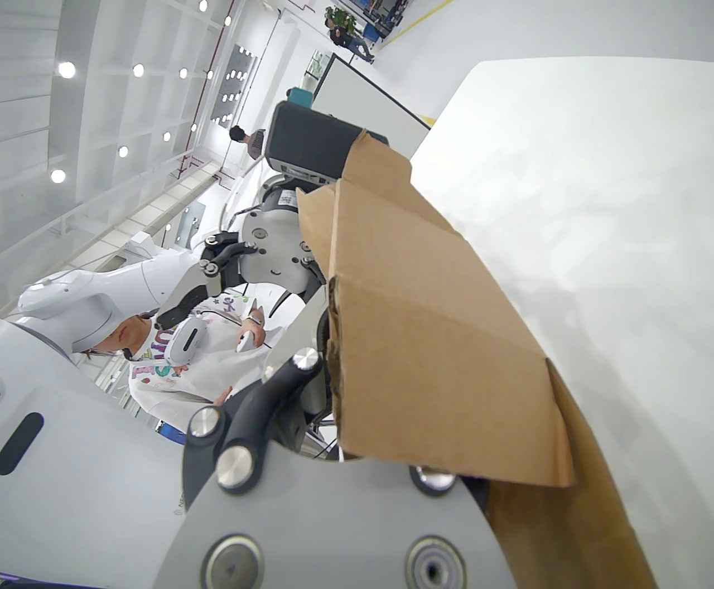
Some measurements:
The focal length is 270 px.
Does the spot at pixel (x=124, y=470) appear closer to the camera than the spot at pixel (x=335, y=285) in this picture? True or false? false
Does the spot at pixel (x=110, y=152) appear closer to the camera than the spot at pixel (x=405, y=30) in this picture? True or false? false
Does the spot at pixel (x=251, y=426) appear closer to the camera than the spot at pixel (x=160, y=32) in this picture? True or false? true
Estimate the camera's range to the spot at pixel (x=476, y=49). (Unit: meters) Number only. 1.60
